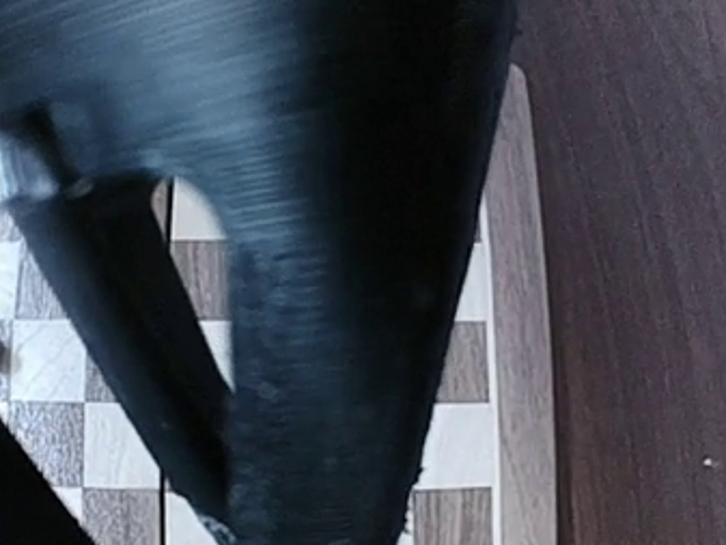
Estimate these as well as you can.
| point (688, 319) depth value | 31 centimetres. |
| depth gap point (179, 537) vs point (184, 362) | 15 centimetres. |
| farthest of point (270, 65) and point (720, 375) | Point (720, 375). |
